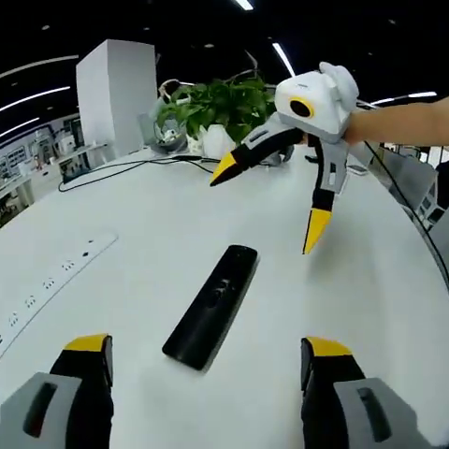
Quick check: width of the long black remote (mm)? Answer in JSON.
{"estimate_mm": 42}
